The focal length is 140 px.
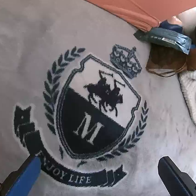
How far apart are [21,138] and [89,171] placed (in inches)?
2.52

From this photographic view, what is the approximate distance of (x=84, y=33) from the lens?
0.132 metres

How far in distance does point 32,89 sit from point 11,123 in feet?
0.102

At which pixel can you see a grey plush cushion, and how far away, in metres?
(5, 56), 0.095 metres

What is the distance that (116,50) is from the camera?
0.146 m

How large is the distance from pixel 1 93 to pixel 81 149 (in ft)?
0.259

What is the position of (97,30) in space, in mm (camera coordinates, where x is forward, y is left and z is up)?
(139, 0, 73)

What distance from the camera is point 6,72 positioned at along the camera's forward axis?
9.4 centimetres

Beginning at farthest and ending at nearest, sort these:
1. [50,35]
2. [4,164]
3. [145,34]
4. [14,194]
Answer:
[145,34] > [50,35] > [4,164] > [14,194]

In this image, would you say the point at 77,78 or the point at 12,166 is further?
the point at 77,78

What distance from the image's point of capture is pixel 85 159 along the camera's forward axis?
0.112m

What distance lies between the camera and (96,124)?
0.122 metres

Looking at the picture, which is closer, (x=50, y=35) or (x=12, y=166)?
(x=12, y=166)

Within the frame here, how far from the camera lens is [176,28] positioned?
0.524 feet

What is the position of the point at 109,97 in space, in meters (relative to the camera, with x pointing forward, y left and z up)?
(0.132, -0.011, 0.000)

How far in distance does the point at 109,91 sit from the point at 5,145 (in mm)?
101

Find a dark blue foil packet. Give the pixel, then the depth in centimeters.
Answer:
[164,39], 14.6 centimeters

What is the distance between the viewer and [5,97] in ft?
0.297

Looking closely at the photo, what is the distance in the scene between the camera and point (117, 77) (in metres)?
0.141
